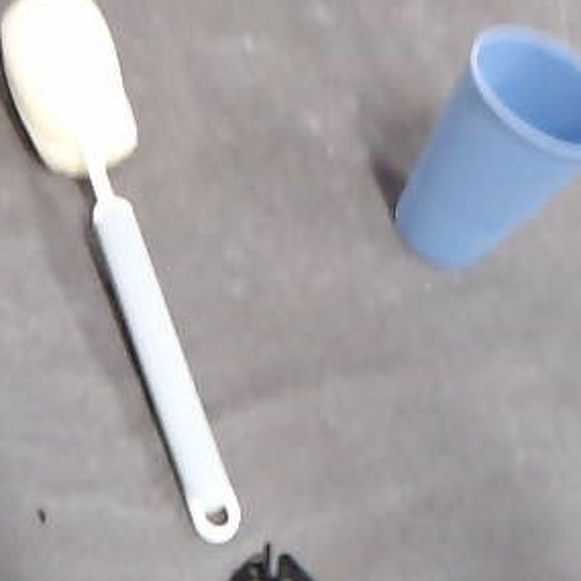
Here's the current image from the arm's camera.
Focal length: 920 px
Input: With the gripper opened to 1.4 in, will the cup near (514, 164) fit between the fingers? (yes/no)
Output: no
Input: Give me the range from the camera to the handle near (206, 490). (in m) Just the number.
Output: 0.385
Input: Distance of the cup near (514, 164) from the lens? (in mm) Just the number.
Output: 428
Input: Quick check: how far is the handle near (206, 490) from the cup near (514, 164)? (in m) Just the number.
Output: 0.207
